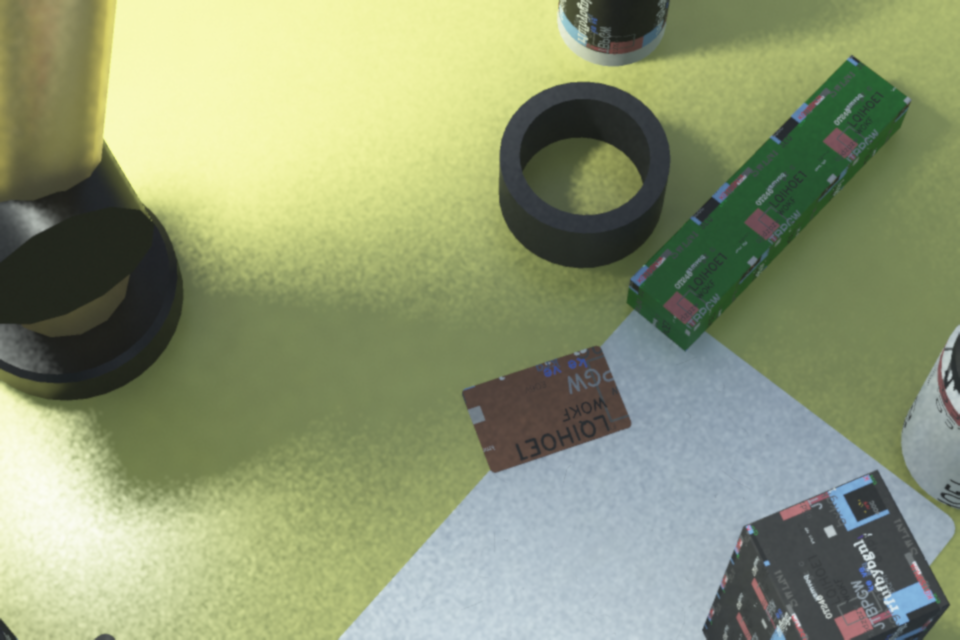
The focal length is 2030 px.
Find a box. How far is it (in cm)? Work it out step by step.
Position in the image: (767, 202)
Edge pixels: (651, 322), (884, 79)
Span in pixels = √((884 - 651)² + (322 - 79)²) = 337 px
Real span ≈ 20.6 cm
Distance = focal length × real span / span in pixels = 2030 × 20.6 / 337 = 124.1 cm
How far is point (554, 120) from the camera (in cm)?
120.9
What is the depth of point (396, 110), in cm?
124.4
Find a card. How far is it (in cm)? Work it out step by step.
Position in the image: (546, 409)
Edge pixels: (476, 432), (616, 385)
Span in pixels = √((616 - 476)² + (432 - 385)²) = 148 px
Real span ≈ 8.5 cm
Distance = focal length × real span / span in pixels = 2030 × 8.5 / 148 = 116.6 cm
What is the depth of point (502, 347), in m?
1.18
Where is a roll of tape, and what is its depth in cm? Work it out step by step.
Position in the image: (591, 121)
Edge pixels: (582, 267), (586, 81)
Span in pixels = √((586 - 582)² + (267 - 81)²) = 186 px
Real span ≈ 11.0 cm
Distance = focal length × real span / span in pixels = 2030 × 11.0 / 186 = 120.1 cm
